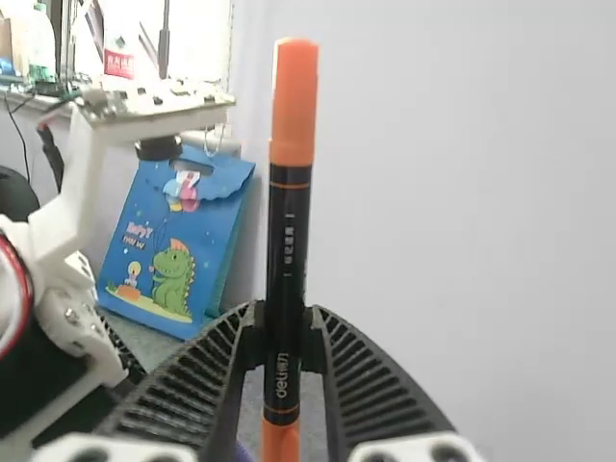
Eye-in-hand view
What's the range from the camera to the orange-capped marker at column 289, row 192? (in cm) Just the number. 11.6
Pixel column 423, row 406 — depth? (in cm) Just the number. 8.5
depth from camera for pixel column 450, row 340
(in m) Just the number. 0.517
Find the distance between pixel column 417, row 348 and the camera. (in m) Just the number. 0.543
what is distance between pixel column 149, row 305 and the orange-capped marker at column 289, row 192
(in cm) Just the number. 60.0
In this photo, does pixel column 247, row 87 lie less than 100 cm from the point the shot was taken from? Yep
